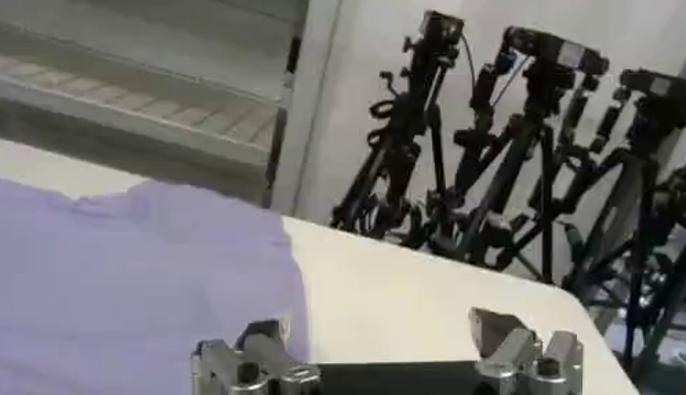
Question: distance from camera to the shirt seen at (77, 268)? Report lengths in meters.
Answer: That's 0.369 meters.

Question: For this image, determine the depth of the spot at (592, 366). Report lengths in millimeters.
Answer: 412 millimeters or so.

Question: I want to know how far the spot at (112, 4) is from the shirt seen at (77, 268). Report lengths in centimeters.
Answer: About 106.6 centimeters apart.

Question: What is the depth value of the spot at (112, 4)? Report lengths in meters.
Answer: 1.213 meters, roughly.

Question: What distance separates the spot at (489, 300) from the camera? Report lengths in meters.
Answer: Roughly 0.480 meters.

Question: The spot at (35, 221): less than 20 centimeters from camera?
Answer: nope

